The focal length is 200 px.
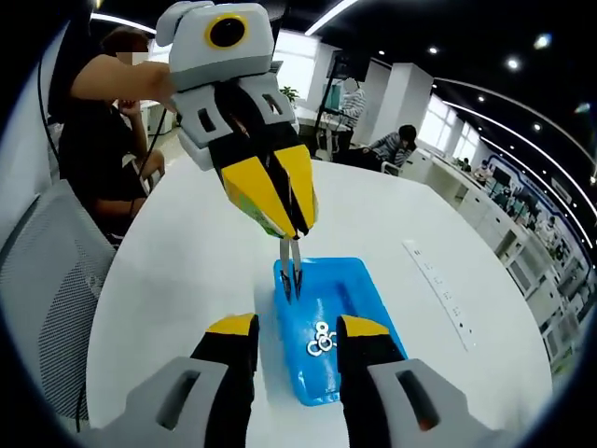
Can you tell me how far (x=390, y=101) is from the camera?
10.690ft

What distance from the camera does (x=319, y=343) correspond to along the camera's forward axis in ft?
0.669

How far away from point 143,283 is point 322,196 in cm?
43.6

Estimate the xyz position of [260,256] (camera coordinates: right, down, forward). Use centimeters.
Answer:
(-6.1, 4.5, 30.1)

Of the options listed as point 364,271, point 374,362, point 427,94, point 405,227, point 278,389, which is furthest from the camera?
point 427,94

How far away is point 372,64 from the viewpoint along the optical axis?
10.262ft

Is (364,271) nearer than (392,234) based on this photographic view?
Yes

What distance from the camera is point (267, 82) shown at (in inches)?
4.76

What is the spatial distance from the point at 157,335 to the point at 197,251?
0.480 feet

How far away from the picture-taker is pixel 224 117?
105 mm

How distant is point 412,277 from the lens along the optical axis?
13.16 inches

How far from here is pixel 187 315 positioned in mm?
195

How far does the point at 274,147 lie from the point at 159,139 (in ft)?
12.886

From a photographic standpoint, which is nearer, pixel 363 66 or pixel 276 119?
pixel 276 119

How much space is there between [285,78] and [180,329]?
4.432 m

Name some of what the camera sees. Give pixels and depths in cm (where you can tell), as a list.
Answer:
- tweezers [288, 267]
- blue container [359, 284]: 25.5 cm

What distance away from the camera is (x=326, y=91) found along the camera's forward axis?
1.492 meters

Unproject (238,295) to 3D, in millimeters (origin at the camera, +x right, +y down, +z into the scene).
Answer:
(-80, 88, 238)
